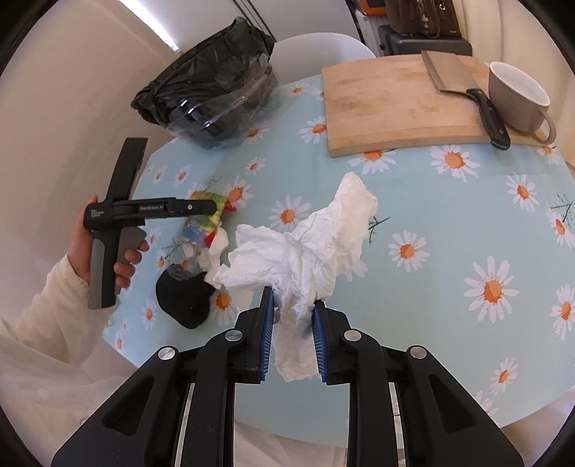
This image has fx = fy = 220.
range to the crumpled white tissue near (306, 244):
11.2 cm
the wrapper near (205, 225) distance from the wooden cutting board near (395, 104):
30.1 cm
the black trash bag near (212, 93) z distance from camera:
25.4 cm
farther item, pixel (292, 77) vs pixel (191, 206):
pixel (292, 77)
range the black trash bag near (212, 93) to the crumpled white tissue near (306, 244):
27.9 cm
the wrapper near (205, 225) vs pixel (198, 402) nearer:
pixel (198, 402)
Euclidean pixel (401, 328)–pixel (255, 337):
15.3 cm
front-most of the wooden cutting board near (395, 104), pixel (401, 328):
pixel (401, 328)
